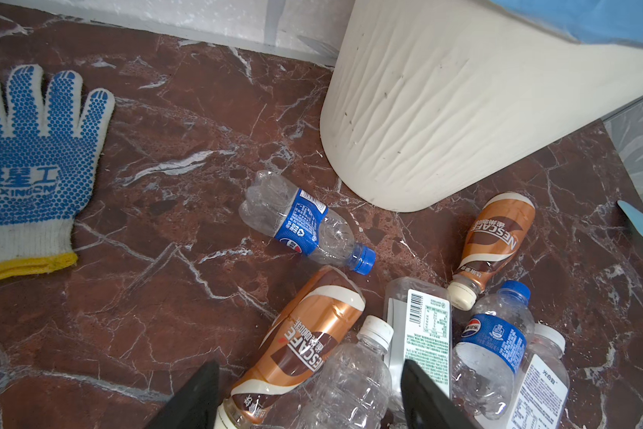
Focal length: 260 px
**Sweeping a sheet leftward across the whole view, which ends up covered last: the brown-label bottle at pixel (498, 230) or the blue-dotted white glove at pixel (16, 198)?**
The blue-dotted white glove.

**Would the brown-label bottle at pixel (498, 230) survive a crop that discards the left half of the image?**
Yes.

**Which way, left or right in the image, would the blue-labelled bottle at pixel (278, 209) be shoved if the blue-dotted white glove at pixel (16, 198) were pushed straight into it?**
Right.

